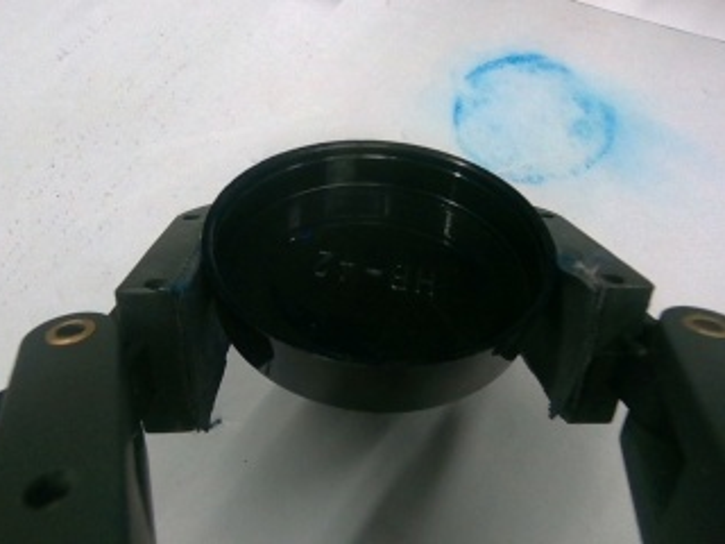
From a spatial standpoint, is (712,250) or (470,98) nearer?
(712,250)

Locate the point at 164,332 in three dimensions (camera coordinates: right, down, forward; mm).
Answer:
(-30, 9, 74)

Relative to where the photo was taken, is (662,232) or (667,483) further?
(662,232)

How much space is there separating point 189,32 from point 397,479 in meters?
0.166

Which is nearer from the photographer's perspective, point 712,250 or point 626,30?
point 712,250

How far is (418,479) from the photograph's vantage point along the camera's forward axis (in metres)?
0.107

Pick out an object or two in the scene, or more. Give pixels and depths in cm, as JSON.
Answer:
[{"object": "round black cap", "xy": [379, 273], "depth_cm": 10.1}]

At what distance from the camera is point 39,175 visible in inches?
6.02

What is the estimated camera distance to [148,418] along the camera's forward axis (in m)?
0.079

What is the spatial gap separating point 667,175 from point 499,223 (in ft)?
0.220

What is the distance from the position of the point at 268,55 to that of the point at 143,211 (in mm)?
70

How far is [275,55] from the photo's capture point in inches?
6.58

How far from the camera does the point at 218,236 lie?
91mm

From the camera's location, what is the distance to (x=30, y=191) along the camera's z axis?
0.150 metres

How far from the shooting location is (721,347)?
0.068 meters

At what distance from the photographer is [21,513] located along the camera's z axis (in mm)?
46

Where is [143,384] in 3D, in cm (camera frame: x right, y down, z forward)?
(-3.4, 1.8, 7.5)

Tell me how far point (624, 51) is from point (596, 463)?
0.123 m
